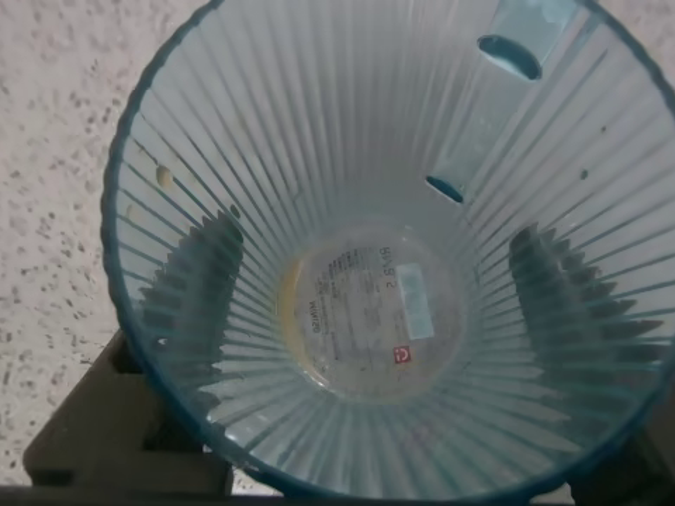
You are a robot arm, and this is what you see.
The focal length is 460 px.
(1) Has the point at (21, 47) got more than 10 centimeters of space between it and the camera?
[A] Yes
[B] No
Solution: [A]
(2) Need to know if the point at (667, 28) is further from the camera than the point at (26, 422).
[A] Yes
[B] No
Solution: [A]
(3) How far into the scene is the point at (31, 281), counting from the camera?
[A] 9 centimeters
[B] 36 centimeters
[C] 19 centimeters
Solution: [C]
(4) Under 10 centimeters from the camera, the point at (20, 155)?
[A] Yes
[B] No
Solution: [B]
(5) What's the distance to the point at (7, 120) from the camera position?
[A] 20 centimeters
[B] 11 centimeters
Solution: [A]
